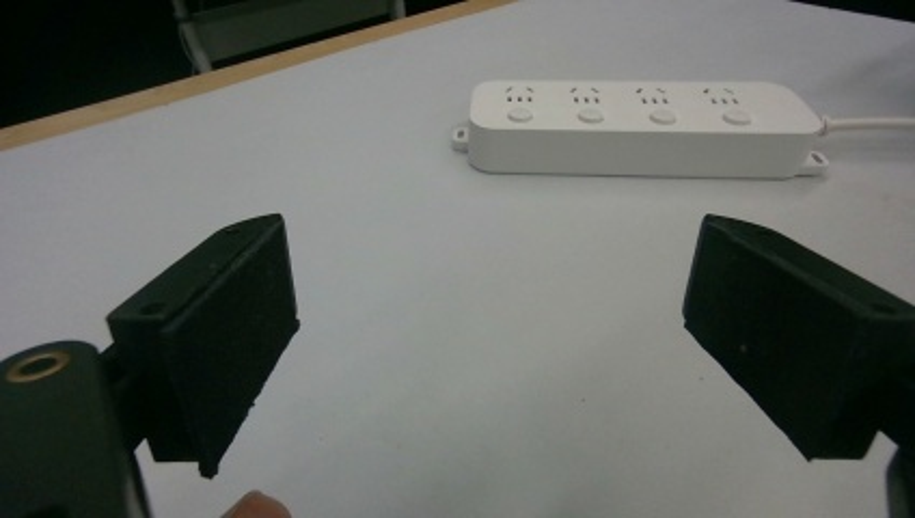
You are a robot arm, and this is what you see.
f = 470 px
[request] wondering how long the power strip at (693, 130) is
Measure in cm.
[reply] 22.6 cm
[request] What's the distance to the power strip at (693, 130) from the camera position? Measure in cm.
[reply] 26.9 cm
